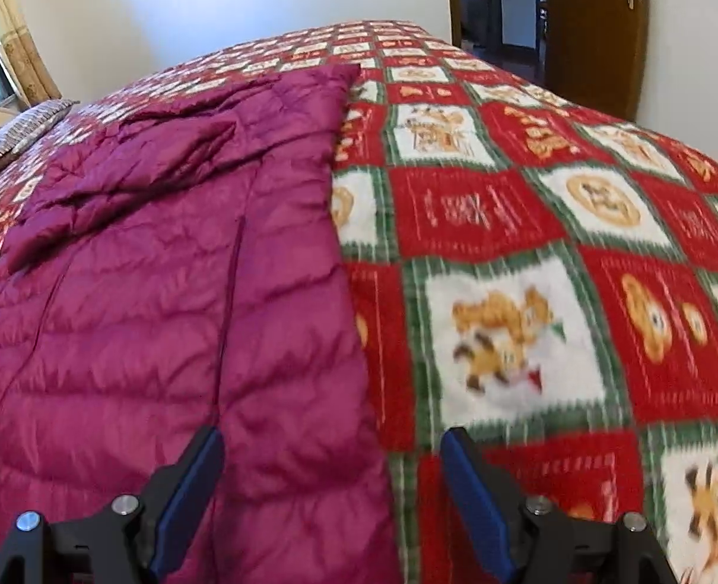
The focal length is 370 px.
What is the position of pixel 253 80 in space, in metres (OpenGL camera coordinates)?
(-0.128, 0.280, -0.403)

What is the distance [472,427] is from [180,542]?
10.8cm

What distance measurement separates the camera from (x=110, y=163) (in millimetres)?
278

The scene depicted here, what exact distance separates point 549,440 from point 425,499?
0.163 feet

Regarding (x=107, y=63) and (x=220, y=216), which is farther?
(x=107, y=63)

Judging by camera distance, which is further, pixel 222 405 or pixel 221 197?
pixel 221 197

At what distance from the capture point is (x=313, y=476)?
11.0cm

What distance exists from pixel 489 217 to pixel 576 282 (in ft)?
0.23

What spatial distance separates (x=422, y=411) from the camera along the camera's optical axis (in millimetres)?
134

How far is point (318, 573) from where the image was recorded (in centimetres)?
8.7

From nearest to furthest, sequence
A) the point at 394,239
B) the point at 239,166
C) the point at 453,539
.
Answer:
1. the point at 453,539
2. the point at 394,239
3. the point at 239,166

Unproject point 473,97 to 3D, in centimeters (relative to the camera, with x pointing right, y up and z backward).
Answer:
(13.5, 22.7, -36.3)

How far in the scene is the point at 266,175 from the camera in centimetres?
23.4

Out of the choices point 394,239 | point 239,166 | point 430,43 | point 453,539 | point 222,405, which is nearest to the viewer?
point 453,539

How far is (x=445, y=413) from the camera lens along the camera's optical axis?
13.3 centimetres

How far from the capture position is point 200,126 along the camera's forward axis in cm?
28.7

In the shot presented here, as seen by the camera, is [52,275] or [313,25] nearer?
[52,275]

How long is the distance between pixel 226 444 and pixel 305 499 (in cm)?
3.7

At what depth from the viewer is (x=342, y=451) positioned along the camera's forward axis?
0.380 feet

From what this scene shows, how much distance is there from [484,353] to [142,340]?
153 millimetres

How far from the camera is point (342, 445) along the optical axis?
0.384 ft

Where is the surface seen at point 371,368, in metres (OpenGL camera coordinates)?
(0.005, -0.031, -0.148)

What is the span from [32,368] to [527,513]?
24.3 centimetres
